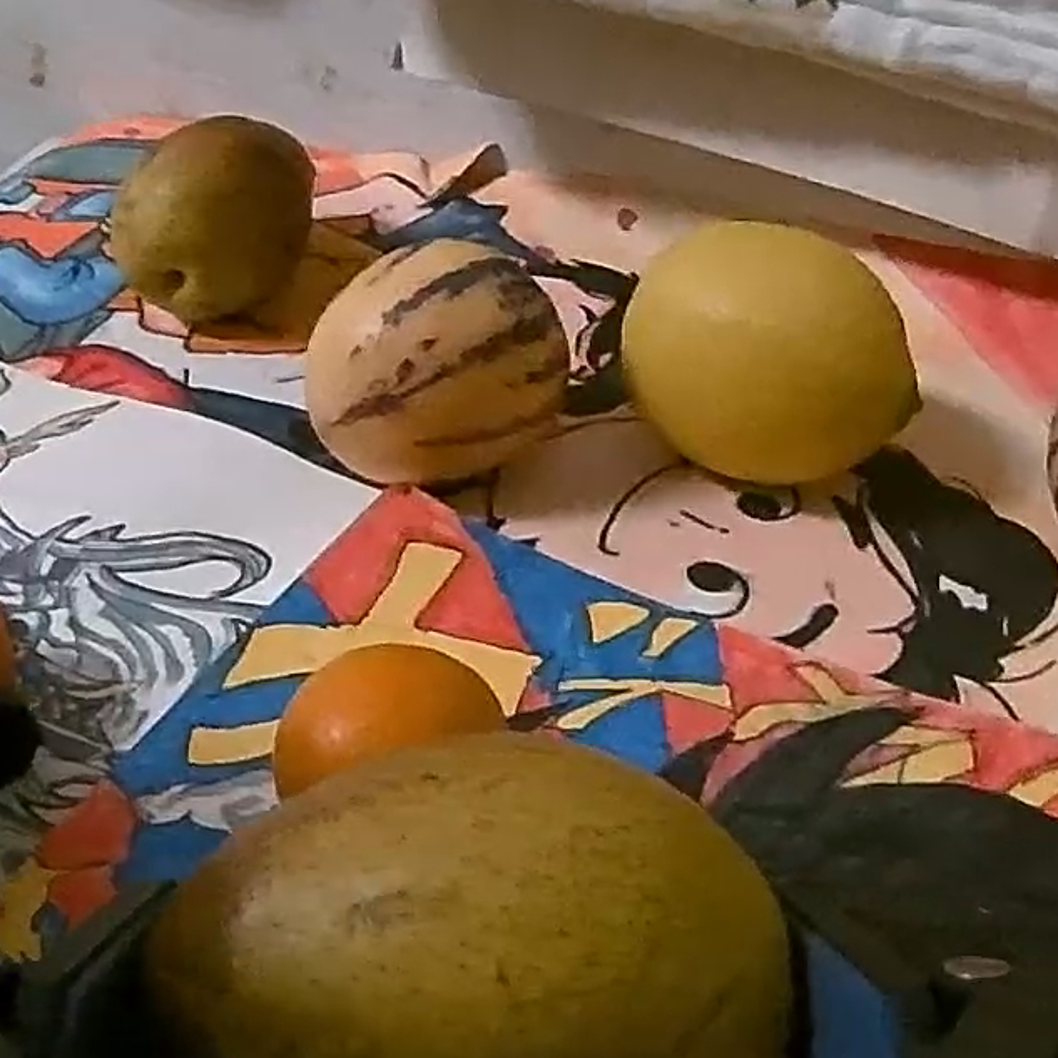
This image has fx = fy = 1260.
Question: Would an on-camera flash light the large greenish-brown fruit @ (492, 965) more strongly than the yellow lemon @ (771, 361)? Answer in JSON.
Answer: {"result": "yes"}

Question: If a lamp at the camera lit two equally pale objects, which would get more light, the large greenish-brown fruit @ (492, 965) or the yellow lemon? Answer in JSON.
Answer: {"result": "the large greenish-brown fruit"}

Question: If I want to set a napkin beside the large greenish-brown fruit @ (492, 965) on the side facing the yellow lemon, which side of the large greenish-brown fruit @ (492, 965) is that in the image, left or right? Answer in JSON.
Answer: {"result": "right"}

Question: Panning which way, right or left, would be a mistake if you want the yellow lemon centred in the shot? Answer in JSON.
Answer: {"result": "left"}

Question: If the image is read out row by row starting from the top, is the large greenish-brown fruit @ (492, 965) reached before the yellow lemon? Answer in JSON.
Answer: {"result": "no"}

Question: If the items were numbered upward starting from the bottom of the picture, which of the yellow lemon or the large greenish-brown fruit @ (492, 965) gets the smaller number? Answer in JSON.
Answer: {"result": "the large greenish-brown fruit"}

